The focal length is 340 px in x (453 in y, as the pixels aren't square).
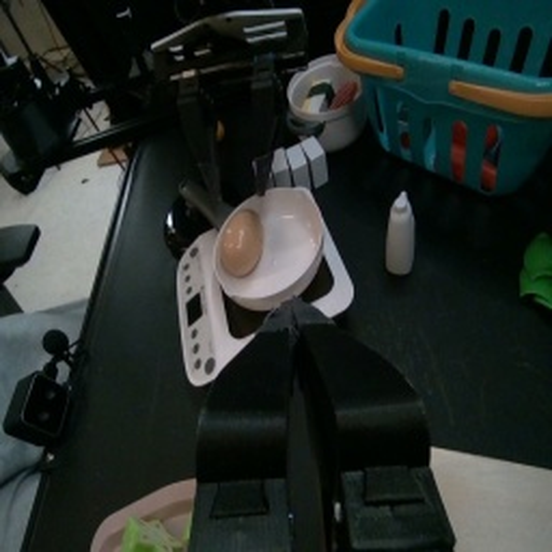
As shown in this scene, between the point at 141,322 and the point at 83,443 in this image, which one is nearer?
the point at 83,443

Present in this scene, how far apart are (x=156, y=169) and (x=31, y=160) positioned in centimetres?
25.4

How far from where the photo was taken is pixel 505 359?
285mm

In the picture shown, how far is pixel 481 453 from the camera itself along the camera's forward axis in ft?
0.84

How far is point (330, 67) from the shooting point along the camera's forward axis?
0.48 metres

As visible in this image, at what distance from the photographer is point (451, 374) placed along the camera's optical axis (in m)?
0.29

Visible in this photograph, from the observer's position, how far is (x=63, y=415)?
35.0 cm

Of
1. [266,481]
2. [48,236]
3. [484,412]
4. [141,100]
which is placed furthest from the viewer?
[48,236]

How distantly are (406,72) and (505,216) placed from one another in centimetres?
16.0

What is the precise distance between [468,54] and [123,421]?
20.39 inches

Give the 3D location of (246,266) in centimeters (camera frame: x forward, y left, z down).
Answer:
(32.9, 3.0, -0.6)

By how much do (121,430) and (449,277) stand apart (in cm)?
34.7

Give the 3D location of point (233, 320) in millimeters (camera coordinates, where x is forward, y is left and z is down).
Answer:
(334, 43, 33)

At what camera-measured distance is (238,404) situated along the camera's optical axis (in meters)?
0.08

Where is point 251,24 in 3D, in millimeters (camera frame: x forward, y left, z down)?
(292, 23, -163)

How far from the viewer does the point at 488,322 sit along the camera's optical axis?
1.000ft

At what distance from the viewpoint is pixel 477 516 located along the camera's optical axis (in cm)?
15.5

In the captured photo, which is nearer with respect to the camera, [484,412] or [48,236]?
[484,412]

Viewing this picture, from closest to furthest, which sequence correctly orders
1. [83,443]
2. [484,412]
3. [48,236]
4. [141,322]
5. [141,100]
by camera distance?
[484,412] → [83,443] → [141,322] → [141,100] → [48,236]

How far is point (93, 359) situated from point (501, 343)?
0.42 meters

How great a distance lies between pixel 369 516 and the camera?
6.8cm

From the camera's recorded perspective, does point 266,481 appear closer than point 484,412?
Yes

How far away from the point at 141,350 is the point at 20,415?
115 mm
